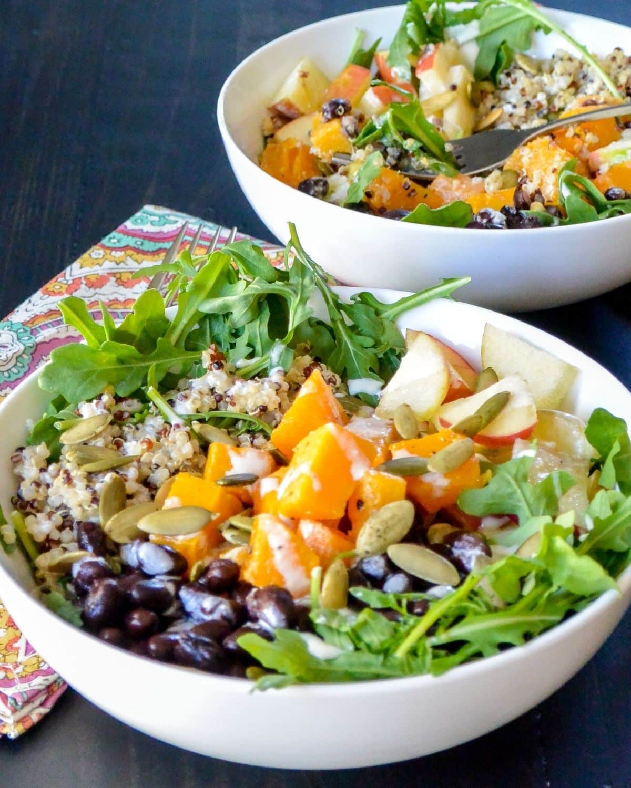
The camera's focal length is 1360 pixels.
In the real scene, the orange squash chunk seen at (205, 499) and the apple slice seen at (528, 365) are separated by 10.3 cm, point to point.
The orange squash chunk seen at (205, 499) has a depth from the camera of 33.8 cm.
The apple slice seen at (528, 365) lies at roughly 38.2 cm from the camera.
